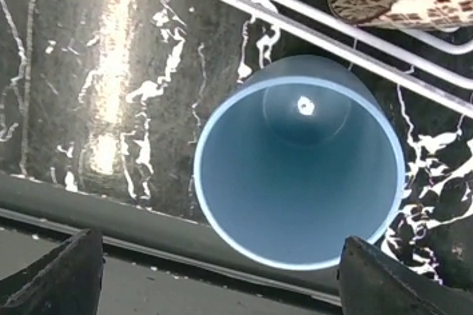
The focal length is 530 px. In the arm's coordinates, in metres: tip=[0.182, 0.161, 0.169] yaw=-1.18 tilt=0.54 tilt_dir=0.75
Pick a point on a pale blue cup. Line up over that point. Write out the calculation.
Pale blue cup: pixel (298, 167)
Spot straight below the gripper: (276, 113)
Error right in the image ≈ 0.015 m
Error up in the image ≈ -0.024 m
Image right, in the arm's axes = (cos(yaw), sin(yaw)) = (cos(-1.18), sin(-1.18)) = (0.381, -0.925)
Image up, in the arm's axes = (-sin(yaw), cos(yaw)) = (0.925, 0.381)
Move = error right × image right + error up × image up = 0.015 × (0.381, -0.925) + (-0.024) × (0.925, 0.381) = (-0.016, -0.023) m
New position = tip + move = (0.182, 0.161) + (-0.016, -0.023) = (0.166, 0.138) m
Length of the move = √((-0.016)² + (-0.023)²) = 0.028 m
Lined up already (within 0.02 m)? 0.028 ≥ 0.02, so no
